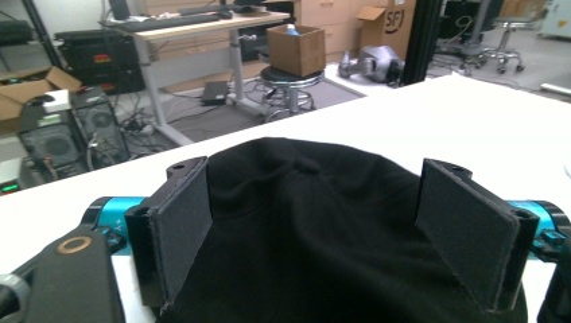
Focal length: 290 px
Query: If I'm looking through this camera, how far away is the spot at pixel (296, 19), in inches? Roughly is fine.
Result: 108
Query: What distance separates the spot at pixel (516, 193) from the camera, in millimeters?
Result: 298
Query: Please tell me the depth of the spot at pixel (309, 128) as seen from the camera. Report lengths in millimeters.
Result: 438
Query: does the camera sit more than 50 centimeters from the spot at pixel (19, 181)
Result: Yes
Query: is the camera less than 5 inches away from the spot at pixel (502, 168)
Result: No
